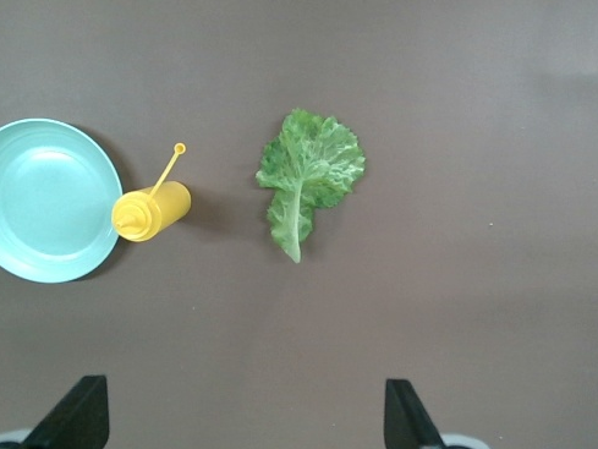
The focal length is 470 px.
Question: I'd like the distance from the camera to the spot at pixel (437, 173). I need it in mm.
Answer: About 569 millimetres.

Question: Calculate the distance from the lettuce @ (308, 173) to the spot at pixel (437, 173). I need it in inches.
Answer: About 6 inches.

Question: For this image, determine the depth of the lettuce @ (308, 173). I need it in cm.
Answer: About 55 centimetres.

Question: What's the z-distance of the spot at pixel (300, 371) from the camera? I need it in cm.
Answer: About 61 centimetres.

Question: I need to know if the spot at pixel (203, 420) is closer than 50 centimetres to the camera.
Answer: No.

